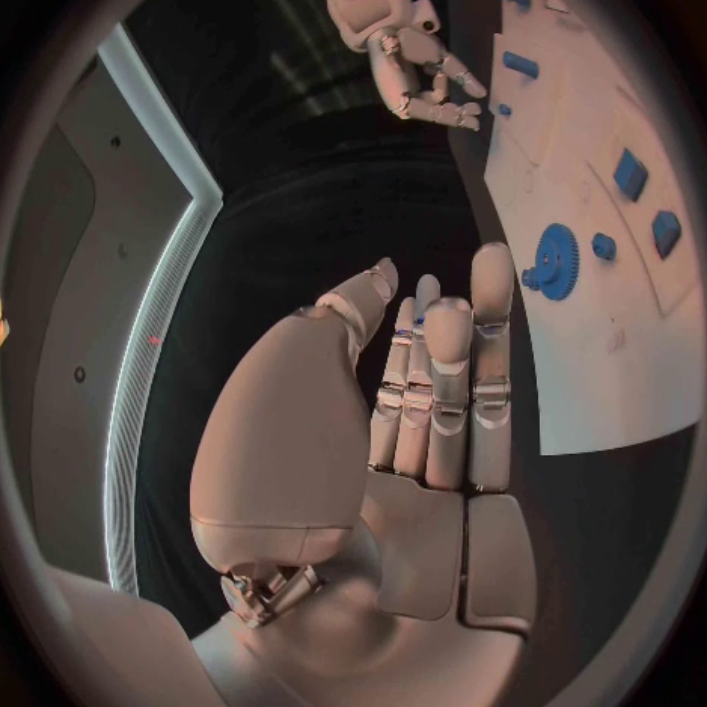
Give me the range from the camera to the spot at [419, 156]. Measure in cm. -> About 94.1 centimeters.
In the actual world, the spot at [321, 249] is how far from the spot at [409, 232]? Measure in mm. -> Close to 381 millimeters.
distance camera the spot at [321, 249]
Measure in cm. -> 86.0 centimeters or so.
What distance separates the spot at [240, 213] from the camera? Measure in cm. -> Estimated at 122.3 centimeters.
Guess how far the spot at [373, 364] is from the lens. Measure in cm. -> 62.4 centimeters or so.
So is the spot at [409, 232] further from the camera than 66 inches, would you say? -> No.
